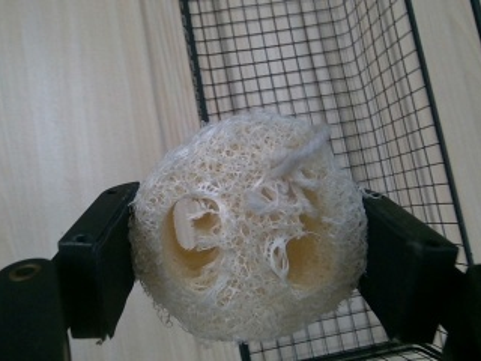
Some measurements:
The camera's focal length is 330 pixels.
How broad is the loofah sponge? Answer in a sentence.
The loofah sponge measures 5.6 cm across.

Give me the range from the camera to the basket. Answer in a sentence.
In camera coordinates, the basket has a depth of 28.5 cm.

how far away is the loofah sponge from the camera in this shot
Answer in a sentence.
The z-distance from the camera to the loofah sponge is 7.2 cm.

